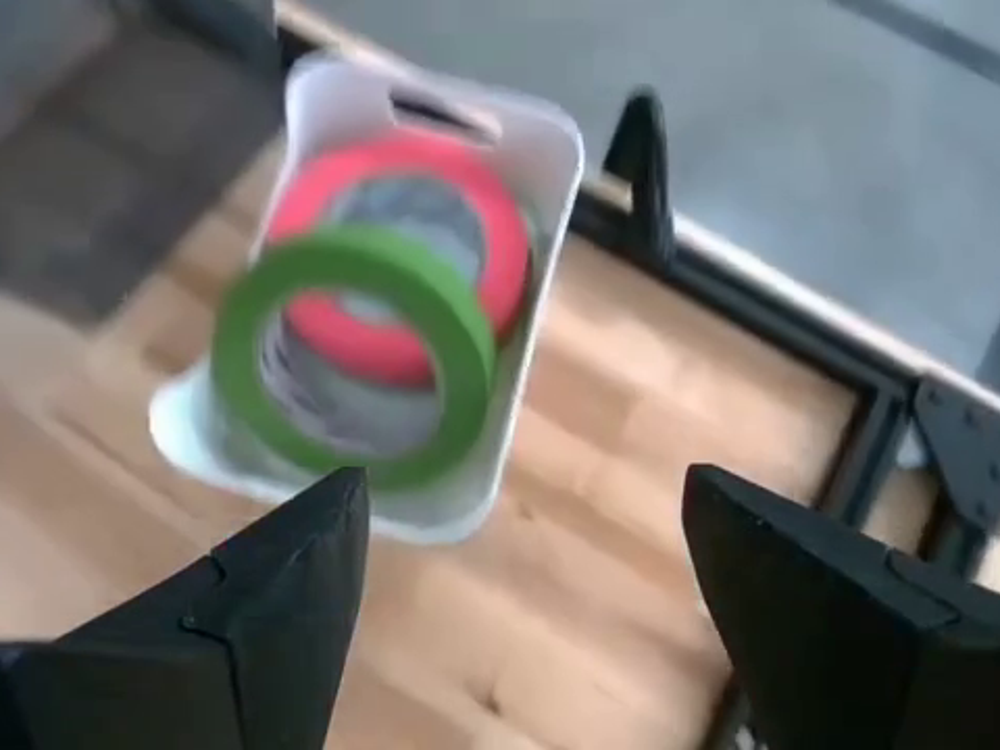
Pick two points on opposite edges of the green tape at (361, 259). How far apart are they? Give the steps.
Physical span ≈ 11.6 cm
Edges: (217, 319), (489, 382)
Span in the image = √((489 - 217)² + (382 - 319)²) = 279 px
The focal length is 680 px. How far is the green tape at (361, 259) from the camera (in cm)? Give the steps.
Depth = focal length · physical span / span in the image = 680 · 11.6 / 279 = 28.3 cm
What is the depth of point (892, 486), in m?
0.33
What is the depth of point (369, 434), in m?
0.32
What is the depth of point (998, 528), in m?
0.32
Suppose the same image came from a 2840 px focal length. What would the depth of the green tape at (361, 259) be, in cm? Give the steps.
Depth = focal length · physical span / span in the image = 2840 · 11.6 / 279 = 118.1 cm
